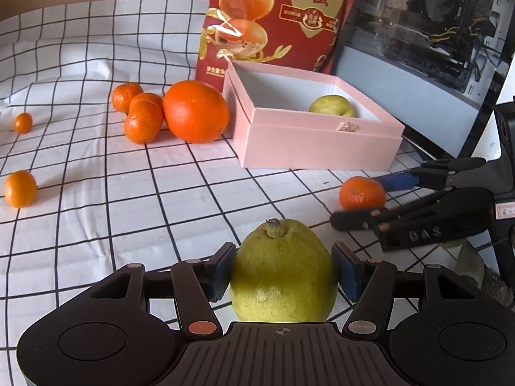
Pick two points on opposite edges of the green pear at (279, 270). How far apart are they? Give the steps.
Physical size ~ 4.8 cm
Endpoints: (231, 270), (336, 270)
Size in pixels = 336 - 231 = 105 px
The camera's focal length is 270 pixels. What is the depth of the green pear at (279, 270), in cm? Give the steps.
Distance from the camera = focal length * physical size / size in pixels = 270 * 4.8 / 105 = 12.3 cm
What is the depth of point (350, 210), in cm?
22.7
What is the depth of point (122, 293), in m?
0.074
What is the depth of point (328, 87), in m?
0.465
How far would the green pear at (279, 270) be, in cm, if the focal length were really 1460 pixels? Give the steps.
Distance from the camera = focal length * physical size / size in pixels = 1460 * 4.8 / 105 = 66.7 cm
